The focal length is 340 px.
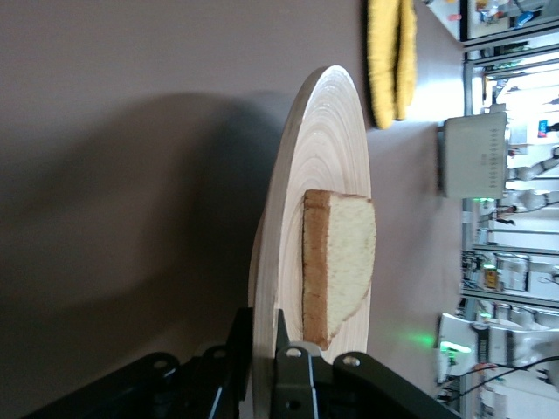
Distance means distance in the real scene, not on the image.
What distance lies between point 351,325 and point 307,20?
0.299m

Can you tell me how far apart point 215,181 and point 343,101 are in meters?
0.113

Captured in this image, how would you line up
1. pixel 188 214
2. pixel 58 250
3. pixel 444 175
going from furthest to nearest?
pixel 444 175 → pixel 188 214 → pixel 58 250

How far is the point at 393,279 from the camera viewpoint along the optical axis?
24.55 inches

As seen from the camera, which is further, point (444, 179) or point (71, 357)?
point (444, 179)

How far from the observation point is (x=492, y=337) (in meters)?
1.018

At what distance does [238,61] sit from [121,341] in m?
0.203

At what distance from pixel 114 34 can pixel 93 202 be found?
87 mm

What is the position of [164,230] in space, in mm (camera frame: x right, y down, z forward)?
(-68, 10, 196)

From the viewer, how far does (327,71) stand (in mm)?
197

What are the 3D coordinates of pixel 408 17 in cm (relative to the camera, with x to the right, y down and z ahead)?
(20.7, -32.2, 55.2)

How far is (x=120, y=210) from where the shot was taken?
0.569 ft

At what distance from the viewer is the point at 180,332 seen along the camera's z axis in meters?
0.208

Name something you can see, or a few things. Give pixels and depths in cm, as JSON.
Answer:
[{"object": "plate", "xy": [332, 131], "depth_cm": 25.5}, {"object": "bread", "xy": [345, 253], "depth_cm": 25.4}]

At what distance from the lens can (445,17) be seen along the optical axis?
1.067m

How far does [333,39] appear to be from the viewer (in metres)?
0.388

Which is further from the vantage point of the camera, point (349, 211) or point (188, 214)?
point (349, 211)

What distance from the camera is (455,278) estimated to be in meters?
1.451
